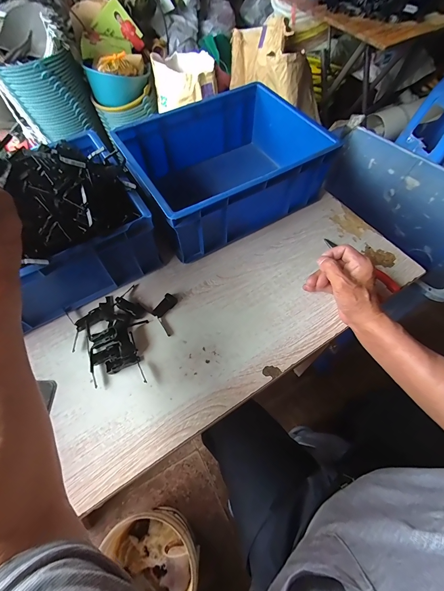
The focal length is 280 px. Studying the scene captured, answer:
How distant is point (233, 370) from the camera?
41.7 centimetres

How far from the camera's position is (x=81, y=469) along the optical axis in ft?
1.170

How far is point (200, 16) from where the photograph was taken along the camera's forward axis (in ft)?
5.955

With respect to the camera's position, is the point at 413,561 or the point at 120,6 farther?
the point at 120,6

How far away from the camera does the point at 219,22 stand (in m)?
1.835

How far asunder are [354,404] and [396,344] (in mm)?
522

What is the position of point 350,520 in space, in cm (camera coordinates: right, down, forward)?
(14.3, 25.0, 30.7)

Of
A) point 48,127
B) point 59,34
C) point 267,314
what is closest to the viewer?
point 267,314

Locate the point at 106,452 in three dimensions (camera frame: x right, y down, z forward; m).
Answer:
(-0.154, 0.209, 0.367)

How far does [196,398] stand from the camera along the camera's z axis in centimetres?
39.8

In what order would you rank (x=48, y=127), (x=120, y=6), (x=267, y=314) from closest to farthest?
(x=267, y=314), (x=48, y=127), (x=120, y=6)

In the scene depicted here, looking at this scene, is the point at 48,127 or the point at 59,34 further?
the point at 48,127

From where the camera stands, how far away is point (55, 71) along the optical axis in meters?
1.093

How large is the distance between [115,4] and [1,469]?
2.106 metres

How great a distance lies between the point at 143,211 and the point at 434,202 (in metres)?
0.795

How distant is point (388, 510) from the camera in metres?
0.294

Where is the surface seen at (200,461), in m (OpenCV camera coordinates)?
(-0.078, 0.605, 1.005)

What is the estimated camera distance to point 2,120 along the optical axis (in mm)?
1240

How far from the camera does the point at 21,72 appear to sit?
3.569 ft

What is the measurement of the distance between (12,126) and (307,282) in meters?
1.534

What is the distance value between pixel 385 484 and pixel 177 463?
829 millimetres

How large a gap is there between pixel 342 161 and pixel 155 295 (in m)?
0.786
